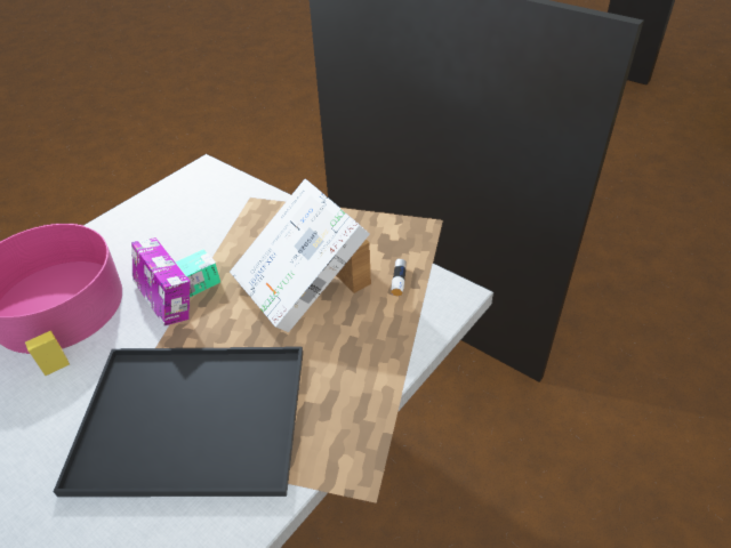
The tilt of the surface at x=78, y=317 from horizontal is 87°.
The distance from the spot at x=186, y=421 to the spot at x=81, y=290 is 24.1 centimeters.
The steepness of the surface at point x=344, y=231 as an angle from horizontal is 36°.
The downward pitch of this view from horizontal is 44°.
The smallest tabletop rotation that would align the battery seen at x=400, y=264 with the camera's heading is 10°.
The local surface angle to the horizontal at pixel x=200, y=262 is 1°.
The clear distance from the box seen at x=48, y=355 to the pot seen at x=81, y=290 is 1.4 centimeters.
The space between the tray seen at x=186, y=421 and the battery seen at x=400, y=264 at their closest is 16.3 centimeters.
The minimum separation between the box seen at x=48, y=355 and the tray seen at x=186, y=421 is 5.7 centimeters.
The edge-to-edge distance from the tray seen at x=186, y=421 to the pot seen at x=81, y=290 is 5.7 centimeters.
